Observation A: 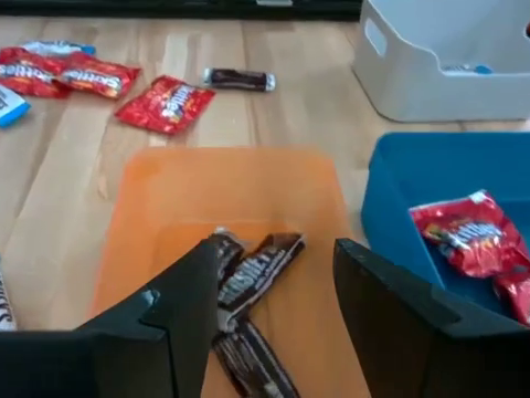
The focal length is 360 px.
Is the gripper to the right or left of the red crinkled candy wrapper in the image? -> left
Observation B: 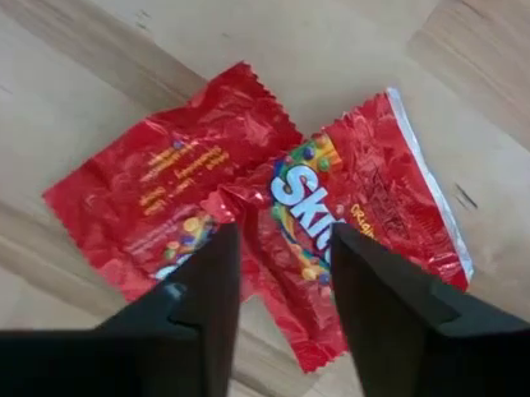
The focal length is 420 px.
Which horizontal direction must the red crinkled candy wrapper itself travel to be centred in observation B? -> left
